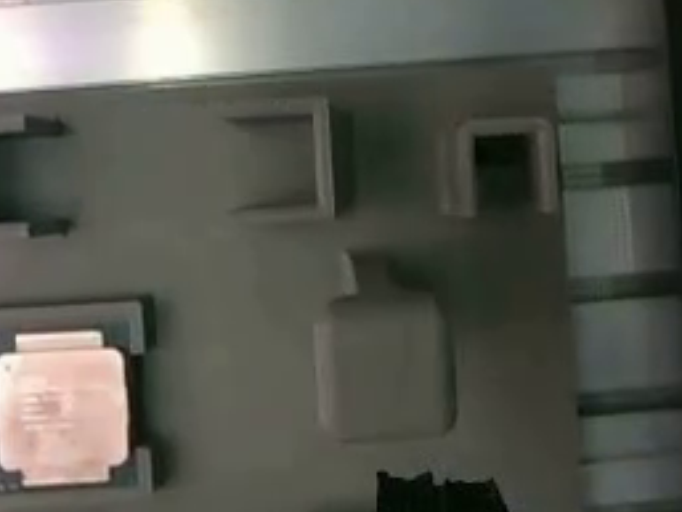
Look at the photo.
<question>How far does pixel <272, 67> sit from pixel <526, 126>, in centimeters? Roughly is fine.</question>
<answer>9 centimeters</answer>
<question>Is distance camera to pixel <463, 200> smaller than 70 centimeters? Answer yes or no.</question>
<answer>yes</answer>
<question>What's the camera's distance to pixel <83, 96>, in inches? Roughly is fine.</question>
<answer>14 inches</answer>
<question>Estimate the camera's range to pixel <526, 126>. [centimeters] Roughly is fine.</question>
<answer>32 centimeters</answer>
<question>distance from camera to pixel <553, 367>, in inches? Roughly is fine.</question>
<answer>14 inches</answer>
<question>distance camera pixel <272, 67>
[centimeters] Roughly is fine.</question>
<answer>36 centimeters</answer>
